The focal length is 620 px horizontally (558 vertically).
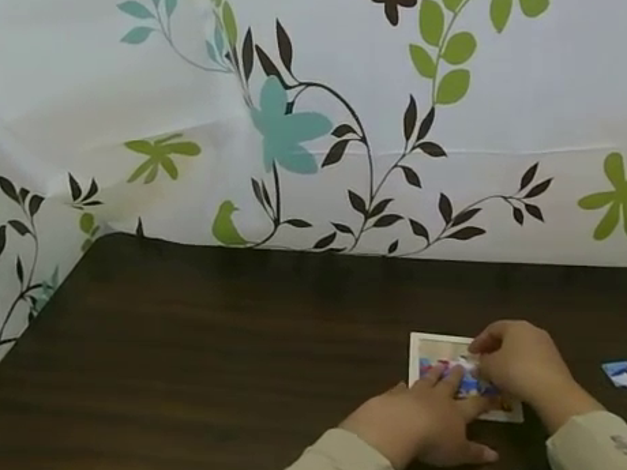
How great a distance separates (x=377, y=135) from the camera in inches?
24.46

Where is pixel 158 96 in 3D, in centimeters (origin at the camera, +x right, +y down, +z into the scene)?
(-16.5, -16.3, 64.8)

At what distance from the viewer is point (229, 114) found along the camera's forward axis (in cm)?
71.4

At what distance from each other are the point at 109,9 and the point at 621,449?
576mm

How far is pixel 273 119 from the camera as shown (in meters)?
0.614

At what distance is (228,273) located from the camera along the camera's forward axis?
2.825 feet

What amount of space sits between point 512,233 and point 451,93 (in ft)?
0.760

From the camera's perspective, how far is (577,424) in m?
0.492

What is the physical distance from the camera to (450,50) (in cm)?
55.4

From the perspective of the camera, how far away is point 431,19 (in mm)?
532

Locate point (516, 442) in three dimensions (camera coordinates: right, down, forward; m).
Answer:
(0.191, 0.213, 0.622)

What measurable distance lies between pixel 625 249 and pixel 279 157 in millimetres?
431

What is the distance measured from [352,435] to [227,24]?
1.334 feet

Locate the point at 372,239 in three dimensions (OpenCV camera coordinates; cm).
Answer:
(7.2, 0.5, 76.5)

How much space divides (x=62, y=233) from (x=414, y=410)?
0.507 metres

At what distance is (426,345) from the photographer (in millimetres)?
715

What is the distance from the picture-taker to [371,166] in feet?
2.149
